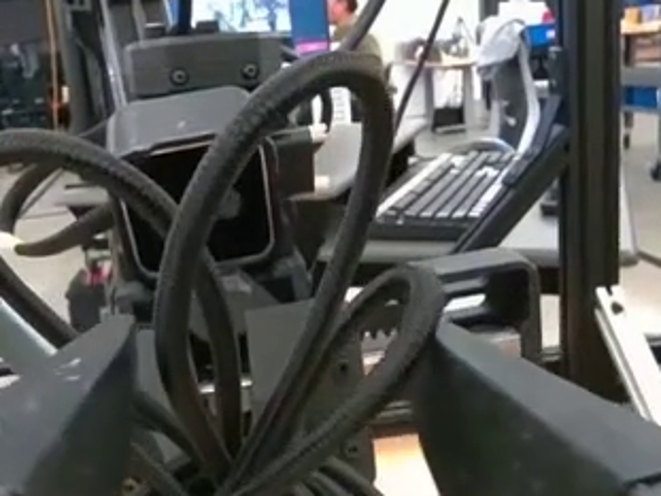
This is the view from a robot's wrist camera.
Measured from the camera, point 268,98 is 10.0 cm away.
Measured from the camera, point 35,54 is 543.3 cm away.
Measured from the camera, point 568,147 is 57.3 cm away.
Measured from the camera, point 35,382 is 7.7 cm away.
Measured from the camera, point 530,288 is 20.6 cm away.
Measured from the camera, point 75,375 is 7.9 cm away.
